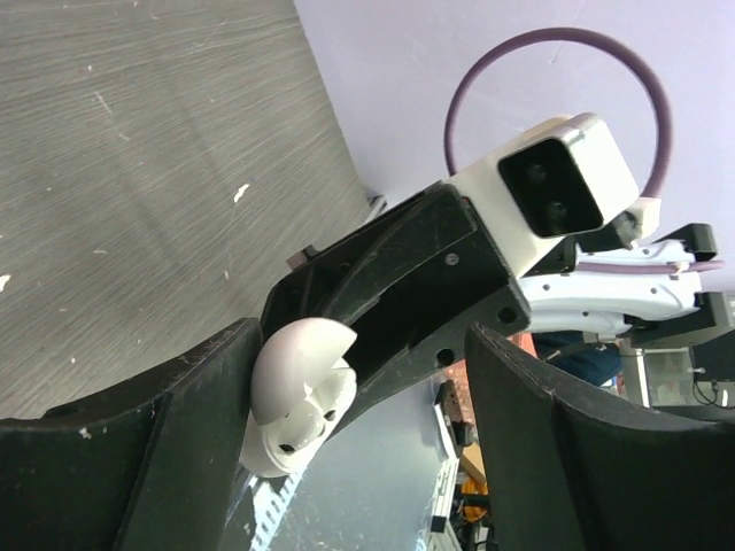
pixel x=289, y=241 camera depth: 52.4 cm
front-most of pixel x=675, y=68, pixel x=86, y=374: pixel x=86, y=374
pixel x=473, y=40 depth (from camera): 61.0 cm
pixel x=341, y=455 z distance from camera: 55.4 cm
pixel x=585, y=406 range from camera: 7.8 cm
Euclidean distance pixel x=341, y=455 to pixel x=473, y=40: 57.4 cm
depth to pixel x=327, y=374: 15.3 cm
